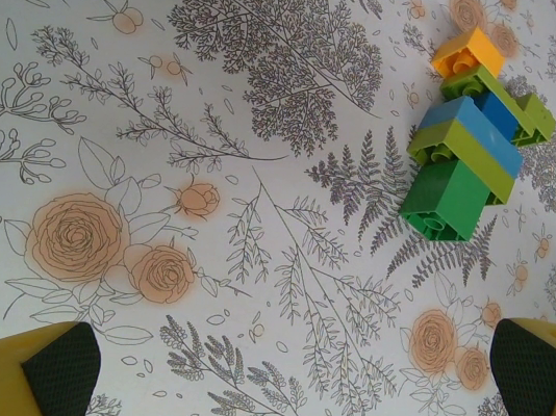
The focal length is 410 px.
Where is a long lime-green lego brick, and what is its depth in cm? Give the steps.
Pixel: (450, 133)
Edges: (418, 131), (512, 184)
Size in the image = √((512 - 418)² + (184 - 131)²) = 108 px
Physical size ≈ 6.8 cm
Depth = focal length × physical size / size in the image = 410 × 6.8 / 108 = 25.8 cm
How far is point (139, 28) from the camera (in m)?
0.198
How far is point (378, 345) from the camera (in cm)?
24.0
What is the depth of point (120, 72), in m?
0.193
